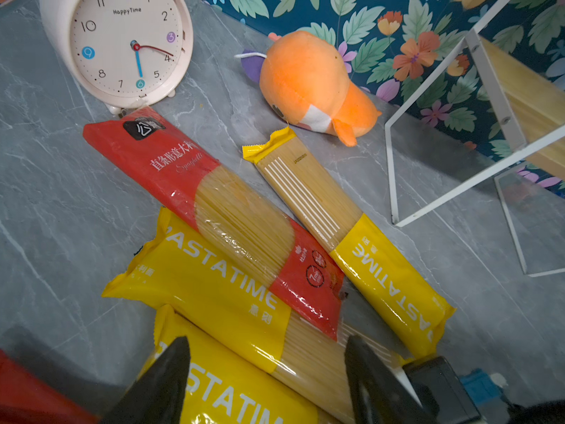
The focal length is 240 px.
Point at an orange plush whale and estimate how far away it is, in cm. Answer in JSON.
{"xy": [310, 93], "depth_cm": 28.3}
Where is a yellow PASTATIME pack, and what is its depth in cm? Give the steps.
Position in the image: (181, 272)
Edge pixels: (138, 254), (288, 323)
Apparent size = sqrt((288 - 138)^2 + (323 - 254)^2) = 165 px
Physical size: about 14.1 cm
Depth = focal length * physical size / apparent size = 240 * 14.1 / 165 = 20.5 cm
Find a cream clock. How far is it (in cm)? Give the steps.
Position in the image: (122, 43)
Edge pixels: (60, 57), (190, 57)
Apparent size = 190 - 60 = 130 px
Physical size: about 12.4 cm
Depth = focal length * physical size / apparent size = 240 * 12.4 / 130 = 22.9 cm
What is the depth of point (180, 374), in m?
0.082
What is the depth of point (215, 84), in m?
0.341
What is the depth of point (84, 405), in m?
0.168
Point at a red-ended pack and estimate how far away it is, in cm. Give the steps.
Position in the image: (280, 257)
Edge pixels: (99, 123), (339, 313)
Apparent size = sqrt((339 - 99)^2 + (313 - 123)^2) = 306 px
Physical size: about 27.9 cm
Depth = focal length * physical size / apparent size = 240 * 27.9 / 306 = 21.9 cm
